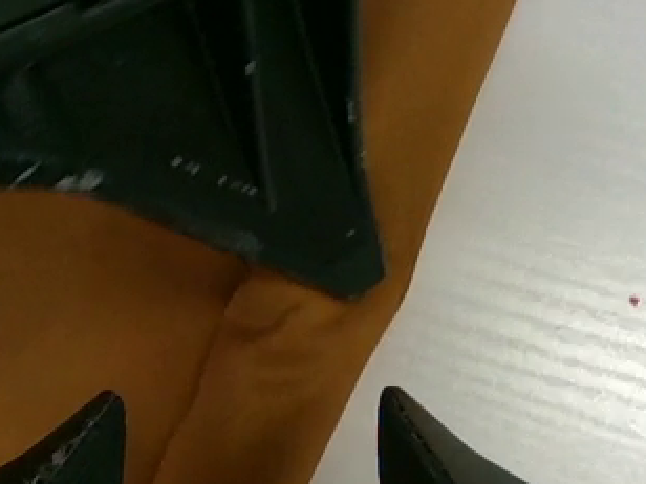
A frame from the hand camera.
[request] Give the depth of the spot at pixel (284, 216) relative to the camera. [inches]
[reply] 6 in.
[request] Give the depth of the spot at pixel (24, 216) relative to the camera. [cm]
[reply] 21 cm.
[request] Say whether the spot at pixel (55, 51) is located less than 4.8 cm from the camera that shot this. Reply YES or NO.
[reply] NO.
